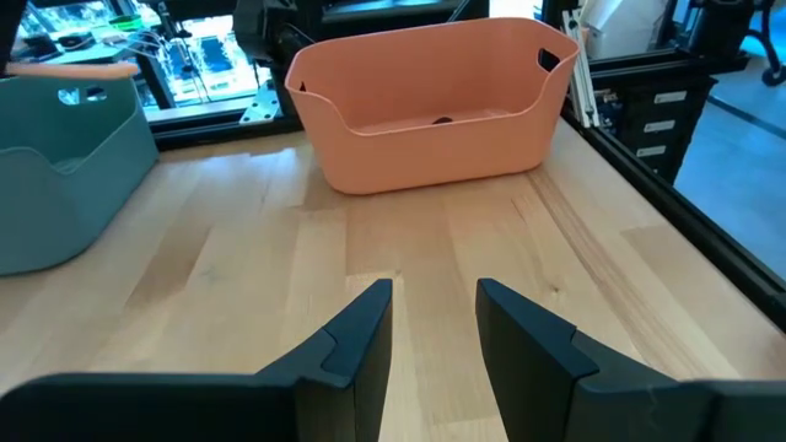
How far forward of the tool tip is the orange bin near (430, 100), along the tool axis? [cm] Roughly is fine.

45 cm more.

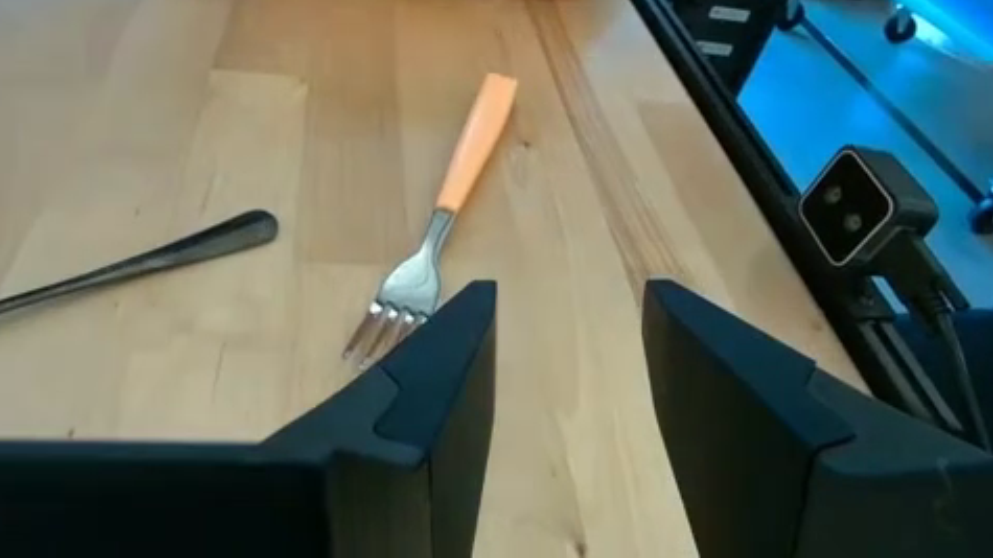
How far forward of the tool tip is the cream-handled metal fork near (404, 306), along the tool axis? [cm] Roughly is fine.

13 cm more.

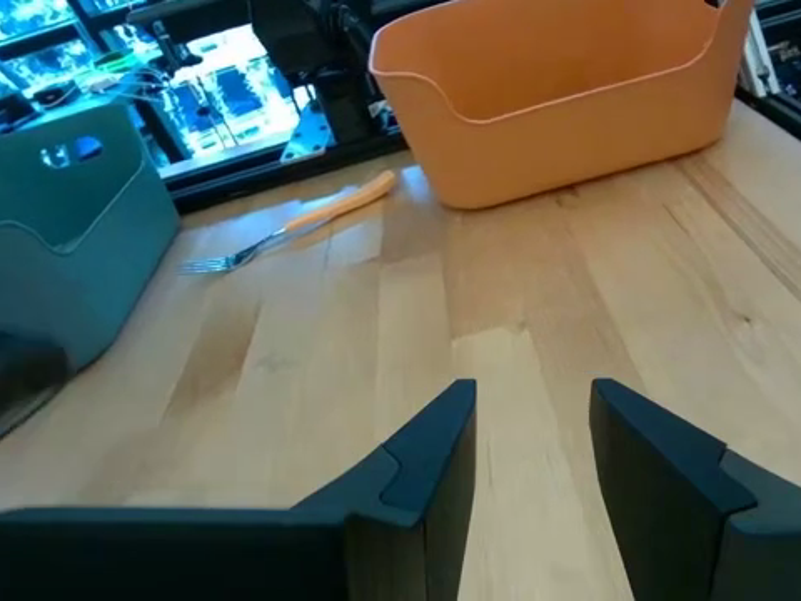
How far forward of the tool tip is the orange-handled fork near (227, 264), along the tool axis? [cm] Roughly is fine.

35 cm more.

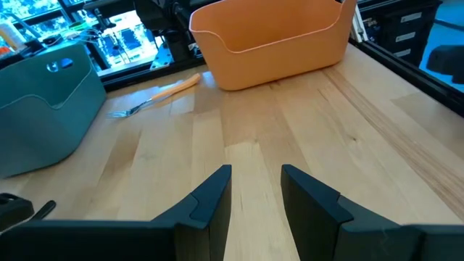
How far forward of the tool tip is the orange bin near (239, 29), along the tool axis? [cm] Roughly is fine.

43 cm more.

